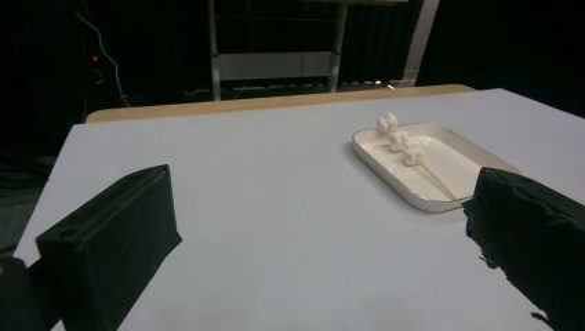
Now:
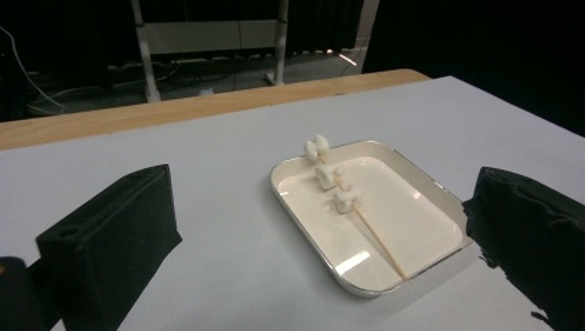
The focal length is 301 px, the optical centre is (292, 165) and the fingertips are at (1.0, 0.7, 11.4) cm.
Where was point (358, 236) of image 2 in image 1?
[422, 181]
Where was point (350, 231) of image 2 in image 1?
[416, 177]
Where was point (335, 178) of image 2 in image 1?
[403, 142]
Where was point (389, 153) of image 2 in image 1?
[445, 133]
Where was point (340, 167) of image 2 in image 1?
[406, 134]
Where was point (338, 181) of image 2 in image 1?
[405, 144]
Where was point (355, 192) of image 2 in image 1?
[419, 150]
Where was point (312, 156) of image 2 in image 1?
[383, 128]
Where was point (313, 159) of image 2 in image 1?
[384, 130]
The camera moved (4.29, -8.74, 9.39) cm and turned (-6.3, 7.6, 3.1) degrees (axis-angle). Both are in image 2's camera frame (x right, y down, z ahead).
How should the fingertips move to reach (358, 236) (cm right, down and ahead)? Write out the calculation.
Same point in image 1: (422, 181)
Lens distortion: small
With the camera's turn undone = (422, 181) rotated by (6.3, -7.6, -3.1) degrees = (377, 142)
Shift in y = 142 - 236 = -94 px
Pixels from centre = 142 - 165 = -23 px
Depth = (focal length · move down - pixels from centre · move ahead) / shift = (301 · (-8.74) - (-23) · 9.39) / (-94) = (-2630.74 - (-215.97)) / (-94) = -2414.77 / (-94) = 25.7 cm
Right of the camera = (x - centre x) · depth / focal length = (358 - 292) · 25.7 / 301 = 5.6 cm
Down from the camera = (y - centre y) · depth / focal length = (236 - 165) · 25.7 / 301 = 6.1 cm
Offset = (right, down, depth) - fingertips = (5.6, 6.1, 25.7) - (1.0, 0.7, 11.4) = (4.6, 5.4, 14.3) cm
Would closing now pinch that exact spot? no
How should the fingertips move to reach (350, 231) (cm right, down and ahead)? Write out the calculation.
Same point in image 1: (416, 177)
Lens distortion: small
With the camera's turn undone = (416, 177) rotated by (6.3, -7.6, -3.1) degrees = (371, 139)
Shift in y = 139 - 231 = -92 px
Pixels from centre = 139 - 165 = -26 px
Depth = (focal length · move down - pixels from centre · move ahead) / shift = (301 · (-8.74) - (-26) · 9.39) / (-92) = (-2630.74 - (-244.14)) / (-92) = -2386.6 / (-92) = 25.9 cm
Right of the camera = (x - centre x) · depth / focal length = (350 - 292) · 25.9 / 301 = 5.0 cm
Down from the camera = (y - centre y) · depth / focal length = (231 - 165) · 25.9 / 301 = 5.7 cm
Offset = (right, down, depth) - fingertips = (5.0, 5.7, 25.9) - (1.0, 0.7, 11.4) = (4.0, 5.0, 14.5) cm
Would closing now pinch that exact spot? no
